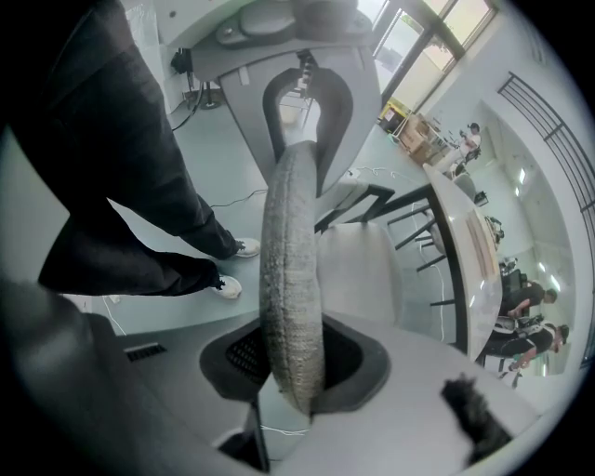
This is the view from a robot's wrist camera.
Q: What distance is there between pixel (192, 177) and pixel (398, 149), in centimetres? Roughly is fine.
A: Around 331 centimetres.
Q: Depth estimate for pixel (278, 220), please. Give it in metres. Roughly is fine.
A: 0.08 metres.
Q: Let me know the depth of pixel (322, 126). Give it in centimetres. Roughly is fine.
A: Looks like 10 centimetres.
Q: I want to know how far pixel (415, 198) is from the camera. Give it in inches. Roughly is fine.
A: Approximately 16 inches.
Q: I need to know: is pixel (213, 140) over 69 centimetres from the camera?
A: Yes
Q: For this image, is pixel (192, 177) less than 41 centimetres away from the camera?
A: No
